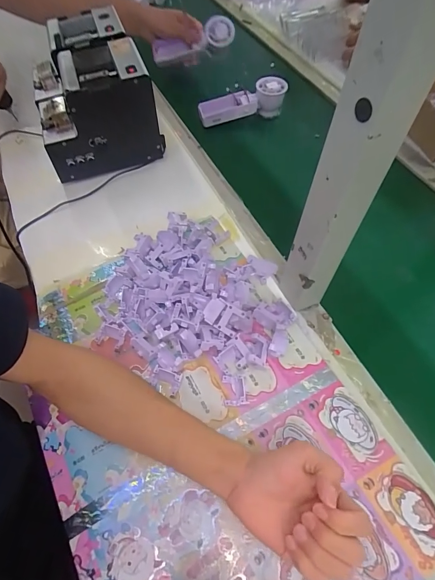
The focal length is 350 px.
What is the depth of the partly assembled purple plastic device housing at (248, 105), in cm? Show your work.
Endpoints: (198, 106), (287, 90)
Actual size ≈ 19.0 cm
Size in pixels = √((287 - 198)² + (106 - 90)²) = 90 px
Distance from the camera = focal length × actual size / size in pixels = 350 × 19.0 / 90 = 73.9 cm
